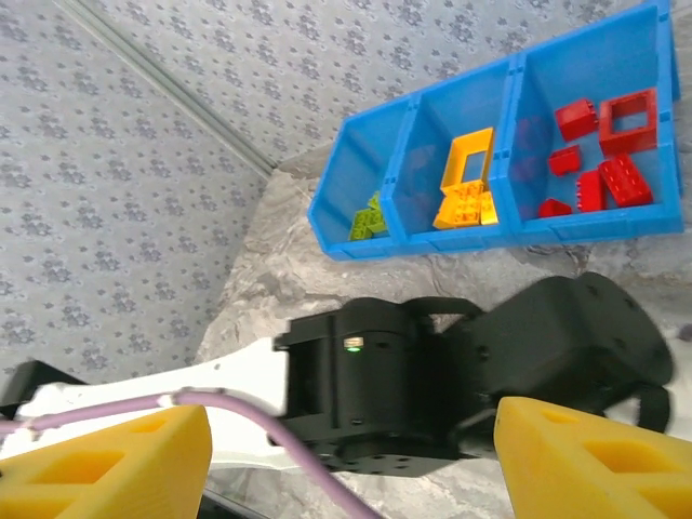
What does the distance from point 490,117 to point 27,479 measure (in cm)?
65.7

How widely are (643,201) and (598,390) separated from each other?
35.6 centimetres

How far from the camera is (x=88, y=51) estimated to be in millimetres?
820

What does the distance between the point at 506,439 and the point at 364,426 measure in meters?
0.104

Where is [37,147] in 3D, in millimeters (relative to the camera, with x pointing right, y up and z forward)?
(-550, 199, 741)

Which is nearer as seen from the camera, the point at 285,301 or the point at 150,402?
the point at 150,402

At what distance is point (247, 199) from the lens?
1.079m

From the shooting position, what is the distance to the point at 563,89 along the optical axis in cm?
54.1

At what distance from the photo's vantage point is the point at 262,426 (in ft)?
0.641

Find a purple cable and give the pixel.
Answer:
(292, 442)

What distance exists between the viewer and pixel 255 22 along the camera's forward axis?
75.7 cm

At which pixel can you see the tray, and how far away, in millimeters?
(508, 233), 478 millimeters

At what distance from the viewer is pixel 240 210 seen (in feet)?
3.480

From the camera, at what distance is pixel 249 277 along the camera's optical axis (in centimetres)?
89.3

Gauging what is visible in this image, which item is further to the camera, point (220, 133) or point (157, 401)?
point (220, 133)

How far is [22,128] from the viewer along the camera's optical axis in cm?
72.7

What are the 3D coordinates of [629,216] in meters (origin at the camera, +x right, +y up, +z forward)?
(0.269, 0.041, 0.399)

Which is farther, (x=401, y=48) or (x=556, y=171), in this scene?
(x=401, y=48)

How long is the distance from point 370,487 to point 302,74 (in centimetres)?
73.0
